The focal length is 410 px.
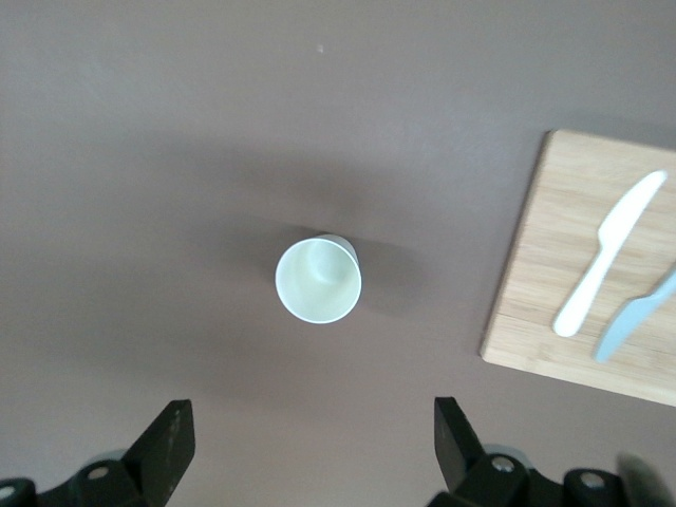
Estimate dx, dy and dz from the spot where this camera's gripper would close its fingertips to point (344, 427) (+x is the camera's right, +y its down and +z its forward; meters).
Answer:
(0.016, 0.140, 0.308)

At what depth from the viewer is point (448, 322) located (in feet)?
1.41

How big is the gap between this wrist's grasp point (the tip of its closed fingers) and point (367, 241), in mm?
271

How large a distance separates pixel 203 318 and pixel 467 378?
0.30 m

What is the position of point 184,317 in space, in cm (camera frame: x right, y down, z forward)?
(-17.8, 7.1, 46.5)

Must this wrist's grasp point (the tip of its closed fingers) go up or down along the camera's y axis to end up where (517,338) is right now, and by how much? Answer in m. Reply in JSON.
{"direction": "down", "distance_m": 0.025}

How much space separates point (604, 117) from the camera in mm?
369

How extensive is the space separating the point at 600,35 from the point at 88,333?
0.62 metres

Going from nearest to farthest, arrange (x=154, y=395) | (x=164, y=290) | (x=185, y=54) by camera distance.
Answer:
(x=185, y=54), (x=164, y=290), (x=154, y=395)

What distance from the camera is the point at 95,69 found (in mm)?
414

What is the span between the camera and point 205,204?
0.43 metres

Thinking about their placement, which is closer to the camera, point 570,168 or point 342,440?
point 570,168

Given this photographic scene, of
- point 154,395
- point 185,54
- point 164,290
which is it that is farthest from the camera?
point 154,395

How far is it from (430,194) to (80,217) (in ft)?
1.25

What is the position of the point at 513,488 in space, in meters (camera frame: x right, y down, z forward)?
(0.040, 0.054, 0.094)

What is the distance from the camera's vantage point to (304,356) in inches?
18.05

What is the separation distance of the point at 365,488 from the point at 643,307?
1.186 feet

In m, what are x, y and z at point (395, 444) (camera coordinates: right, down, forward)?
(0.063, 0.218, 0.469)

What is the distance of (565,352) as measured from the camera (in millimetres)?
411

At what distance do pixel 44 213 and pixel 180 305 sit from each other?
0.604ft

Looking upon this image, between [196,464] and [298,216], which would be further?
[196,464]

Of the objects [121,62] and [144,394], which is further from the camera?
[144,394]

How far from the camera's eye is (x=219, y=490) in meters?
0.51

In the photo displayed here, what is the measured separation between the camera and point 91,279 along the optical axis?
0.47m

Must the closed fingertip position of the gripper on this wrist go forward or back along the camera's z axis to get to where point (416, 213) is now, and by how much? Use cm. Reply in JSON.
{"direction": "forward", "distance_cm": 24.5}

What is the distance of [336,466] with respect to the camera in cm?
48.6

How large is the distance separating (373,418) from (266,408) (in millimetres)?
125
